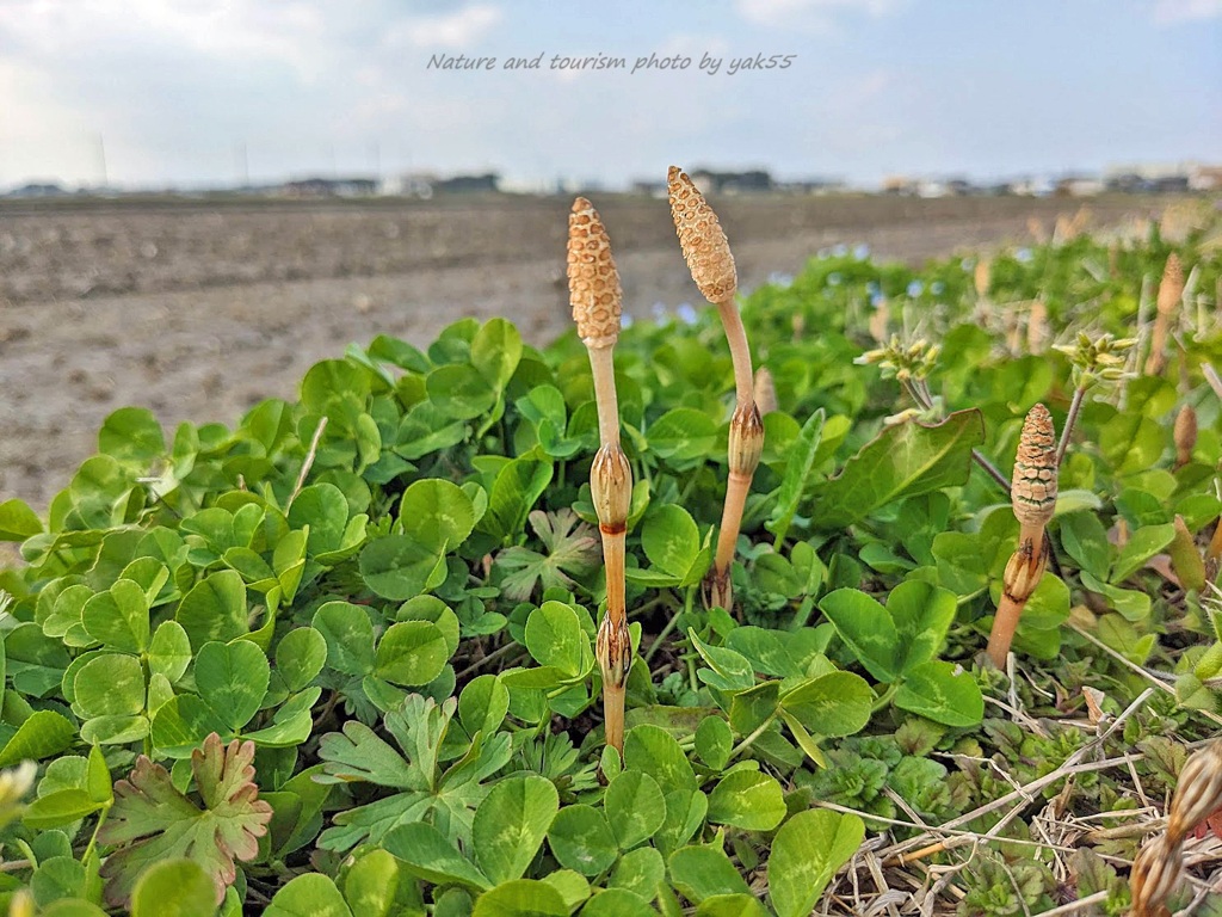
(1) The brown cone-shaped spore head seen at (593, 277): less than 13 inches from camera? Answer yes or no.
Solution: yes
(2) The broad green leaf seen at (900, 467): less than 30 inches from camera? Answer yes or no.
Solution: yes
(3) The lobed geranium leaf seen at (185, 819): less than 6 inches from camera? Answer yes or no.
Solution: no
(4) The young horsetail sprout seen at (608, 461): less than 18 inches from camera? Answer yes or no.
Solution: yes
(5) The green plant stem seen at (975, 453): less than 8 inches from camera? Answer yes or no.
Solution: no
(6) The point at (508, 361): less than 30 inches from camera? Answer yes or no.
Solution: yes
